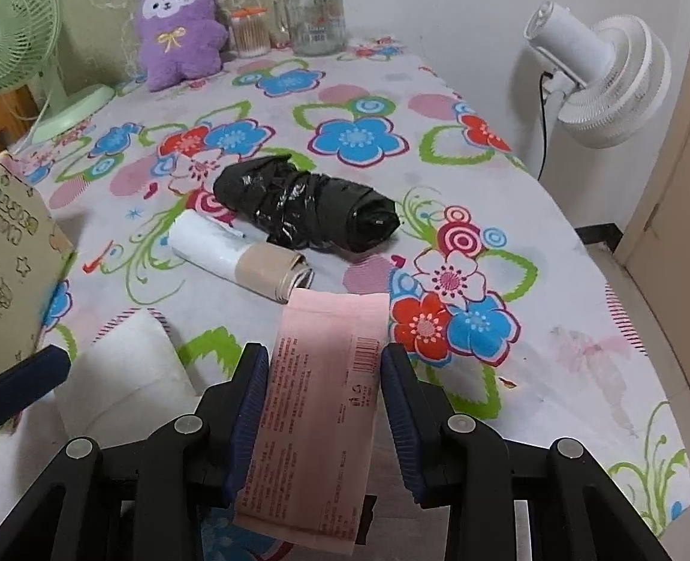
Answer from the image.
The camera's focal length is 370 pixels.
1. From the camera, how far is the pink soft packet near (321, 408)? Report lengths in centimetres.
about 11.4cm
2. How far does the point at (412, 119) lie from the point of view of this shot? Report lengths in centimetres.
about 30.7cm
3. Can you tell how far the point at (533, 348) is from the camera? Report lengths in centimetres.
about 16.1cm
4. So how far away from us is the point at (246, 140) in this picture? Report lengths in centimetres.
about 30.2cm
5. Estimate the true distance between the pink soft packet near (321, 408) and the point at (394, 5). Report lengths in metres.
about 0.669m
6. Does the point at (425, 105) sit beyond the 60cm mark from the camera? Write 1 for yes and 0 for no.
0
